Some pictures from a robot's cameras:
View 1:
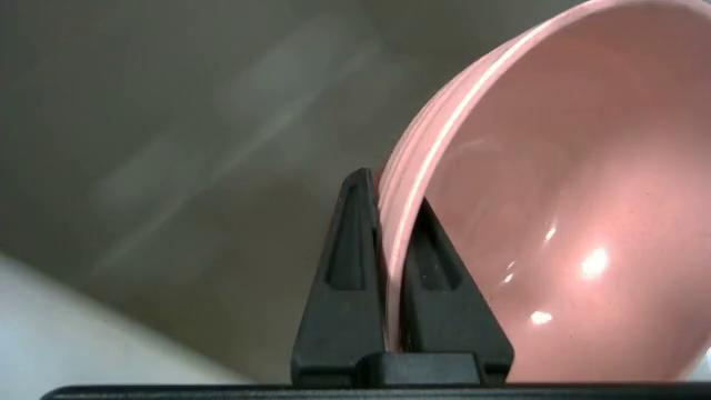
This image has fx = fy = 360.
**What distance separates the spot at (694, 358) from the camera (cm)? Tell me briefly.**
Somewhere near 14.1cm.

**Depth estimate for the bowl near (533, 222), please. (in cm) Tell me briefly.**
About 16.3cm from the camera.

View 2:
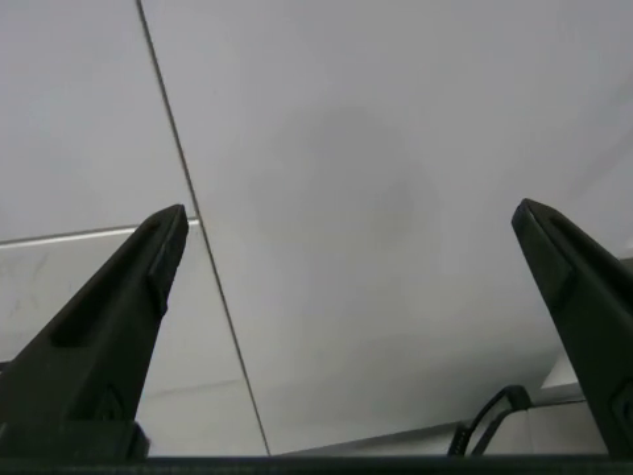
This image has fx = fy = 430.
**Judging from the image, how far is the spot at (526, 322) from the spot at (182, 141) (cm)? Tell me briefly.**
Best guess: 36.9cm.

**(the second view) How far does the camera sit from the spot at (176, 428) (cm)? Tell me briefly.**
47.9cm or so.

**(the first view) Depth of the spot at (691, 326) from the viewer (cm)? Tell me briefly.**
Close to 14.5cm.

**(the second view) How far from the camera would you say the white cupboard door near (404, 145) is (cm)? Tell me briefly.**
Depth: 27.8cm.

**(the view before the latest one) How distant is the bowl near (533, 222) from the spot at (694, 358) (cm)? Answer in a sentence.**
It's about 7.6cm.

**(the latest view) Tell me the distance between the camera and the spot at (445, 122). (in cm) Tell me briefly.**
27.0cm, roughly.

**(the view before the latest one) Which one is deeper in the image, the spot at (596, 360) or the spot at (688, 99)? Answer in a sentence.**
It would be the spot at (596, 360).

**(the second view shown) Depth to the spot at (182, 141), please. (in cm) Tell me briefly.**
Estimated at 25.7cm.

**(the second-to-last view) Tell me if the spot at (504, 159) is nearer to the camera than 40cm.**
yes

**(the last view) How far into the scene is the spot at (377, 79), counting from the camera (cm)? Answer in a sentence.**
The depth is 24.7cm.

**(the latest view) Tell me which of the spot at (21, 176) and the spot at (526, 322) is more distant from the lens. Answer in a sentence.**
The more distant is the spot at (526, 322).

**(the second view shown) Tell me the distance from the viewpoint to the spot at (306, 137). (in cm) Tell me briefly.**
Maybe 26.6cm.

